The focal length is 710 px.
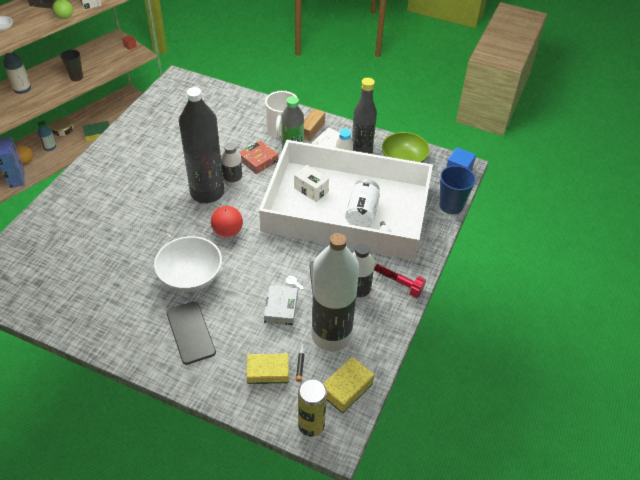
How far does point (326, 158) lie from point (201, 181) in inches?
13.21

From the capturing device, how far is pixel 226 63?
3303 millimetres

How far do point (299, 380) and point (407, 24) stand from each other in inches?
101.08

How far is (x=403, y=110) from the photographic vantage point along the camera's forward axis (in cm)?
310.4

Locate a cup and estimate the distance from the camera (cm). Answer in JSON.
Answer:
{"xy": [453, 196], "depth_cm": 171.8}

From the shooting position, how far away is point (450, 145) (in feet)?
9.702

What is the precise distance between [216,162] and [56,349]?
560 mm

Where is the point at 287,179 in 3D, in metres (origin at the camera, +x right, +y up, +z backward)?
(-0.085, 0.158, -1.842)

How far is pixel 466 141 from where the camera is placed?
297.7cm

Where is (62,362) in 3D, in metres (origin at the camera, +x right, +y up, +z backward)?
(-0.810, -0.385, -2.225)

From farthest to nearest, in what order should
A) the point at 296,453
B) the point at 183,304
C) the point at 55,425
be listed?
the point at 55,425, the point at 183,304, the point at 296,453

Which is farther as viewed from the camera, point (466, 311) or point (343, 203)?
point (466, 311)

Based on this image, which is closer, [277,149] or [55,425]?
[277,149]

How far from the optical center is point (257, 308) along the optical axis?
1.571 metres

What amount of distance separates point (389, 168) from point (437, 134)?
4.109 feet

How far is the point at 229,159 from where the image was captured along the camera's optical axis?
69.30 inches

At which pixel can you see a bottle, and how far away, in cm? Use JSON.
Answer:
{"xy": [231, 165], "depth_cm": 176.9}

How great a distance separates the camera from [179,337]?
1.506 meters

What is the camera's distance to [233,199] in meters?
1.793
